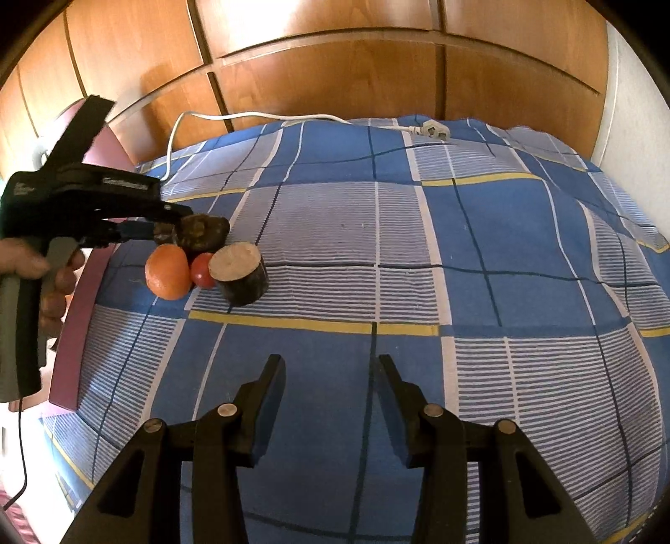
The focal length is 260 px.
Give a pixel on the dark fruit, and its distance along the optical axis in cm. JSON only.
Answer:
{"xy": [205, 230], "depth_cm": 18.2}

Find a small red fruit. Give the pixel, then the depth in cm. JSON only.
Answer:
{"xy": [203, 270], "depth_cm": 15.8}

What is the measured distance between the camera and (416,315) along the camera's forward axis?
13.9cm

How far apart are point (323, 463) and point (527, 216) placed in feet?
0.78

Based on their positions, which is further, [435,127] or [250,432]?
[435,127]

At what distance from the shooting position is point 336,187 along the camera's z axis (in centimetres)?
22.6

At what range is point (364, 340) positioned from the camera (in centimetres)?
13.5

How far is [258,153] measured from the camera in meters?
0.30

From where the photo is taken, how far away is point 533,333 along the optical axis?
11.9 centimetres

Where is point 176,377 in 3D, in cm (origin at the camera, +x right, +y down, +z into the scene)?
(-9.3, 5.2, 13.1)

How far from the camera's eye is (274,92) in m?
0.33

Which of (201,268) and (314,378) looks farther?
(201,268)

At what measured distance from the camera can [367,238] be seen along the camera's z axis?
0.596 ft

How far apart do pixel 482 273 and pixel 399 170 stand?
13.8 cm

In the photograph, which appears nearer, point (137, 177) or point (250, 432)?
point (250, 432)

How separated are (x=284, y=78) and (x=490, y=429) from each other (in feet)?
1.59

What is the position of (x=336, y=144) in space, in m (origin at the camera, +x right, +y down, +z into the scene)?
(0.008, -0.174, 0.267)

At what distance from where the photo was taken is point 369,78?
0.30m

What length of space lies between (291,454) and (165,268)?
0.14 metres
